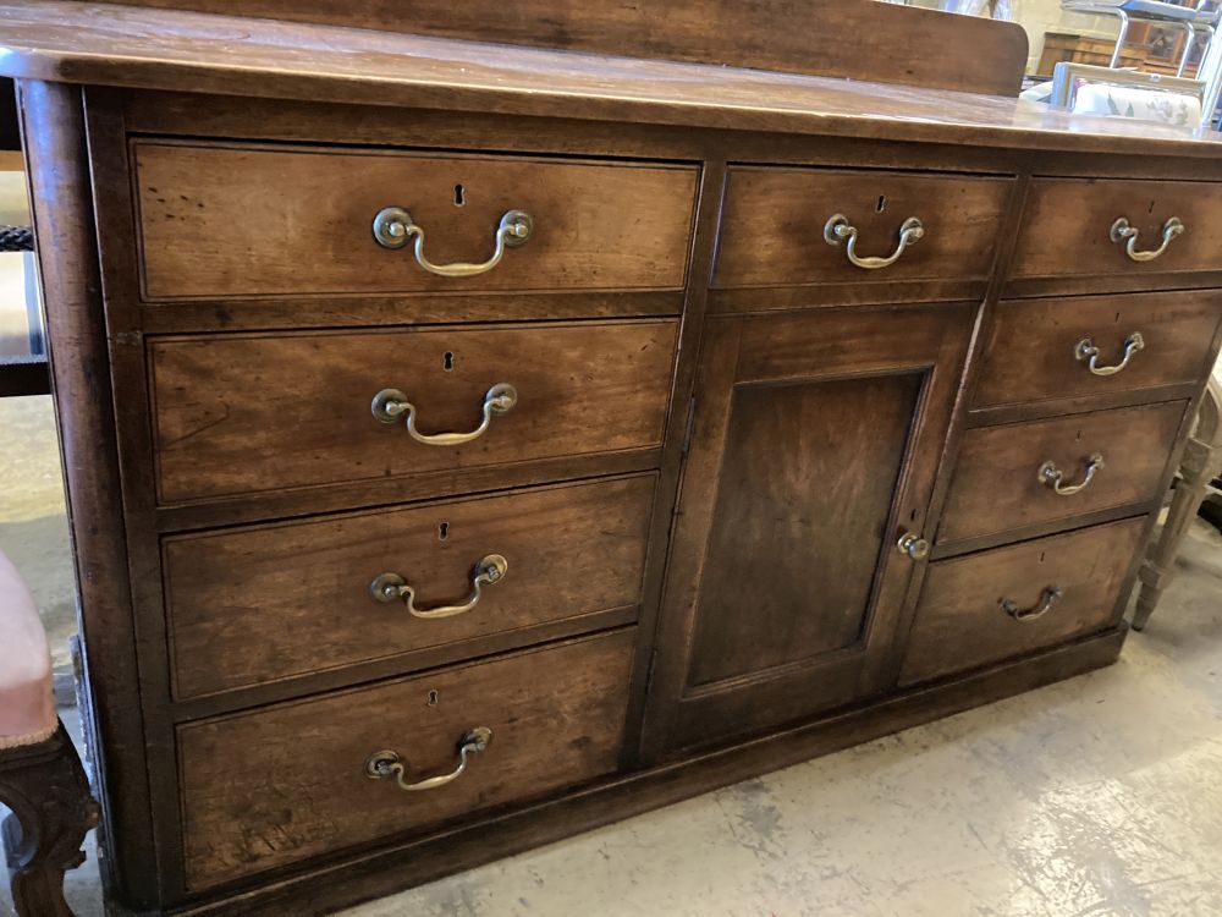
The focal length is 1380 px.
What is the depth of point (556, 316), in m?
1.294
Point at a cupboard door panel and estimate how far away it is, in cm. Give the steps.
Position in the image: (803, 510)
Edges: (708, 745), (873, 312)
Span in pixels = √((873 − 708)² + (745 − 312)²) = 463 px
Physical span ≈ 53.2 cm
Distance from the camera = focal length × physical span / span in pixels = 1380 × 53.2 / 463 = 158.6 cm
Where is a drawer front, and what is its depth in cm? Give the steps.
Position in the image: (442, 196)
Edges: (139, 215), (687, 225)
Span in pixels = √((687 − 139)² + (225 − 215)²) = 548 px
Physical span ≈ 46.5 cm
Distance from the camera = focal length × physical span / span in pixels = 1380 × 46.5 / 548 = 117.1 cm
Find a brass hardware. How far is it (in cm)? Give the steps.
Position in the image: (406, 229)
Edges: (374, 236), (529, 240)
Span in pixels = √((529 − 374)² + (240 − 236)²) = 155 px
Physical span ≈ 13.3 cm
Distance from the camera = focal length × physical span / span in pixels = 1380 × 13.3 / 155 = 118.4 cm
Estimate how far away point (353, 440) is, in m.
1.242
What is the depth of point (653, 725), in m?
1.596
